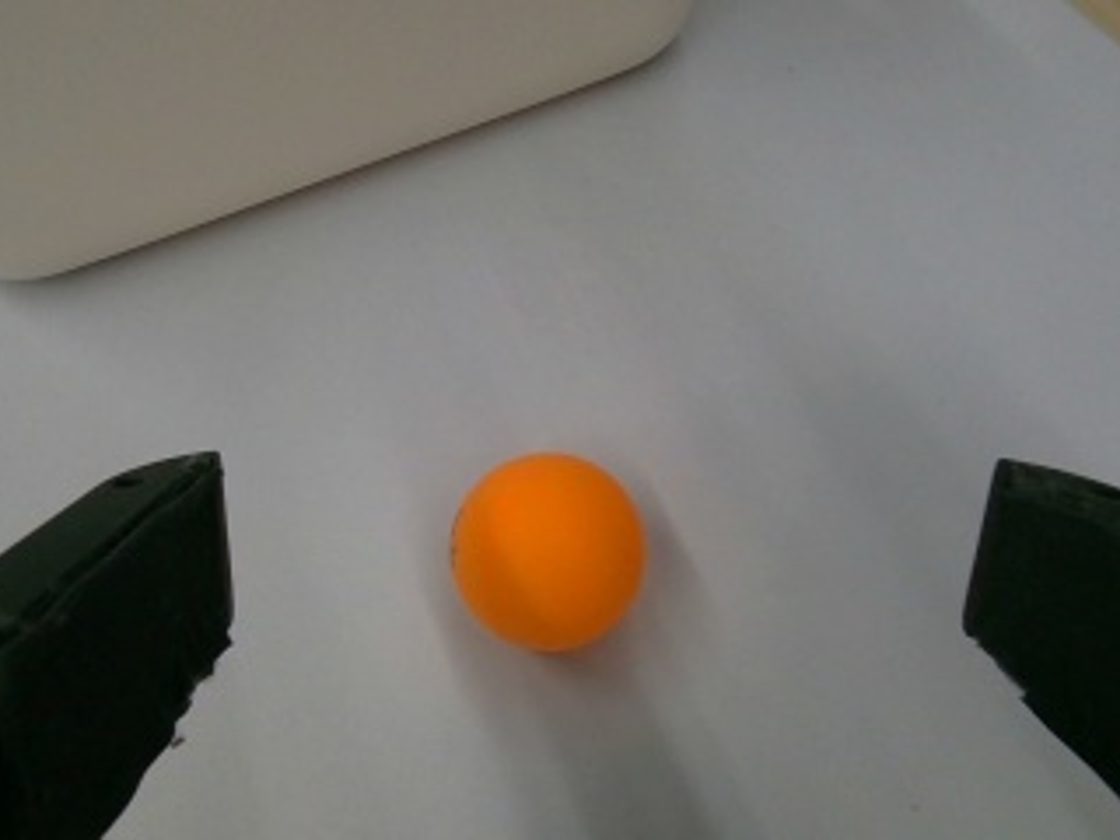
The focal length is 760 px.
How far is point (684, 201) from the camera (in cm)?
22.2
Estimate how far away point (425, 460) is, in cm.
19.1
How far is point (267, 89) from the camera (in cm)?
19.0
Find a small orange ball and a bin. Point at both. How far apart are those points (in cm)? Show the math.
Small orange ball: at (544, 547), depth ≈ 14.2 cm
Bin: at (215, 106), depth ≈ 18.8 cm
Gap in the image plane ≈ 13.0 cm
Depth gap = 18.8 - 14.2 = 4.6 cm
Distance = sqrt(gap in the image plane^2 + depth gap^2) = sqrt(13.0^2 + 4.6^2) = 13.8 cm
